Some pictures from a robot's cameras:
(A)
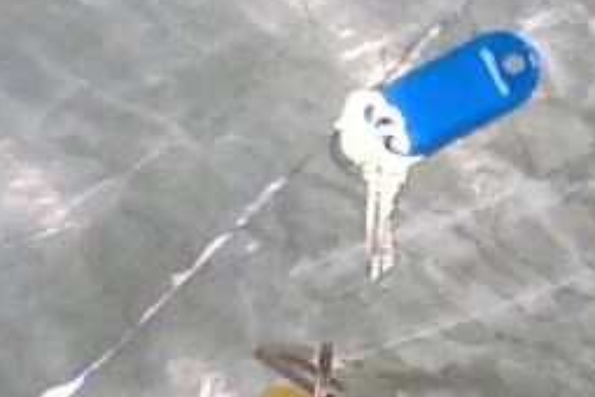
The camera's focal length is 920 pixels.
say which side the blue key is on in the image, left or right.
right
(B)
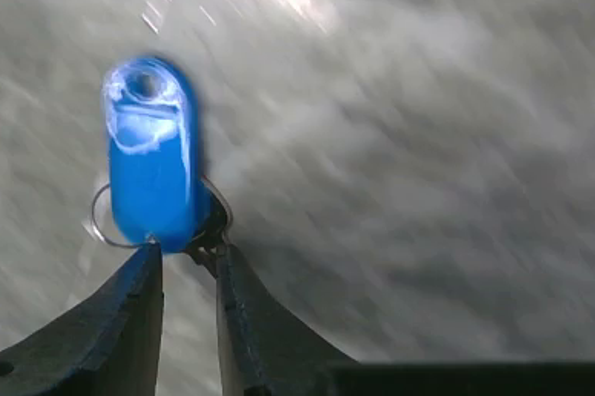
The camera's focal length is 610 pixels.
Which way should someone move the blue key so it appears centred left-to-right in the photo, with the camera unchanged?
right
